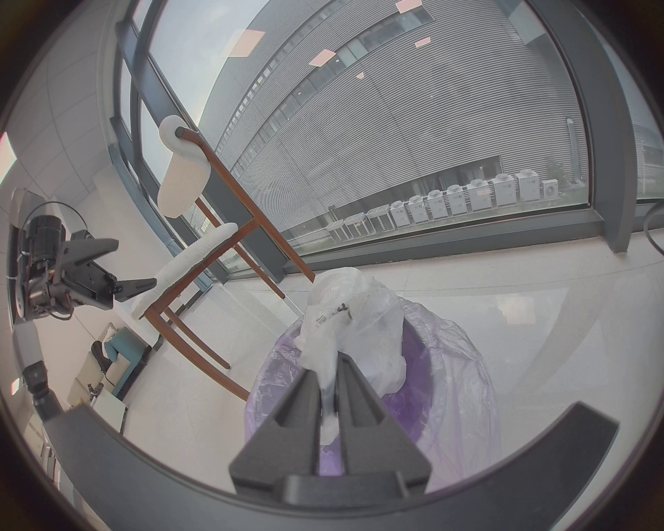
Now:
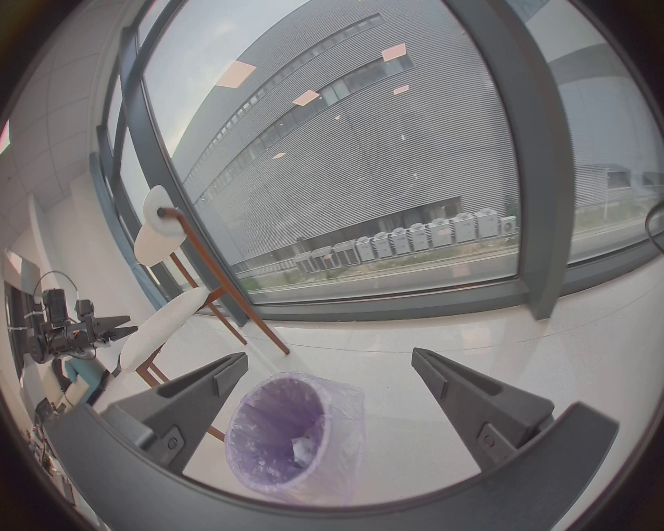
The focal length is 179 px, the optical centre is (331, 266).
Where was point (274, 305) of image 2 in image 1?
[311, 255]
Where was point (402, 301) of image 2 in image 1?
[465, 231]
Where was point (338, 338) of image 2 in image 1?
[390, 279]
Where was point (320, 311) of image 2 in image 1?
[366, 252]
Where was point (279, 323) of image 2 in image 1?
[318, 272]
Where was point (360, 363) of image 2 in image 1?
[422, 303]
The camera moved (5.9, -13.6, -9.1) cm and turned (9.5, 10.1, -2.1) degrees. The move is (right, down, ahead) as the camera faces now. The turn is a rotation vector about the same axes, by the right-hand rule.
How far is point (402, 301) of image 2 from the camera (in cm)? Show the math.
In image 1: (465, 231)
Lens distortion: too large to triangulate
Estimated depth ≈ 62.1 cm
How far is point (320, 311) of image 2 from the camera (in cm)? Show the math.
In image 1: (366, 252)
Lens distortion: small
Corrected for the turn = (366, 252) rotated by (-9.5, -10.1, 2.1) degrees = (334, 282)
Parallax in y = 282 - 311 = -29 px
Pixels from centre = 282 - 266 = 16 px
Depth = (focal length × move down - pixels from centre × move ahead) / parallax = (179 × (-13.6) - 16 × (-9.1)) / (-29) = (-2434.4 - (-145.6)) / (-29) = -2288.8 / (-29) = 78.9 cm
